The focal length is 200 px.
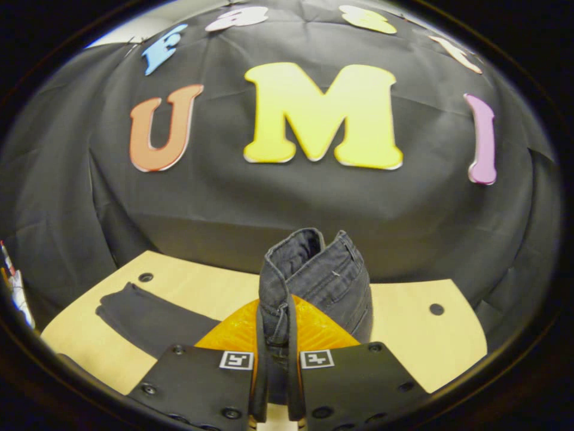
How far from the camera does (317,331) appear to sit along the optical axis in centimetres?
8.8

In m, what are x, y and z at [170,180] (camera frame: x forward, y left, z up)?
(0.467, 0.331, 0.117)

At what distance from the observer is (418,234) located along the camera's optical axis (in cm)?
41.6

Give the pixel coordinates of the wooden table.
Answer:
(411,341)

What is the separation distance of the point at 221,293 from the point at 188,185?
349 mm

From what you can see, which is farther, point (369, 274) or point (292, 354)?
point (369, 274)

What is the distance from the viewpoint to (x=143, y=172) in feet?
1.560

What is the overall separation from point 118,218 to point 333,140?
0.836 m

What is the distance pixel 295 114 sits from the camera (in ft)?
1.248

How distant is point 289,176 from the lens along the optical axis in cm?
42.5

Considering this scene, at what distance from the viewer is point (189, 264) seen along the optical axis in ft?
1.891

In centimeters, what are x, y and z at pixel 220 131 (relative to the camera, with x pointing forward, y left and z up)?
(41.7, 16.1, 23.9)

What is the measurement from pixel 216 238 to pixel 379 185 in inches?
17.84

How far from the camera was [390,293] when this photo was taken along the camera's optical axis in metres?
0.453

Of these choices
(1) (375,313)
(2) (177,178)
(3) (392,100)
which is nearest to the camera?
(3) (392,100)

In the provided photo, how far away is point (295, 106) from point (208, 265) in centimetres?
58.5

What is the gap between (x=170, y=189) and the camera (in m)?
0.476

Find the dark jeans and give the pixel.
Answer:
[318,275]

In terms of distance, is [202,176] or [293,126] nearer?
[293,126]
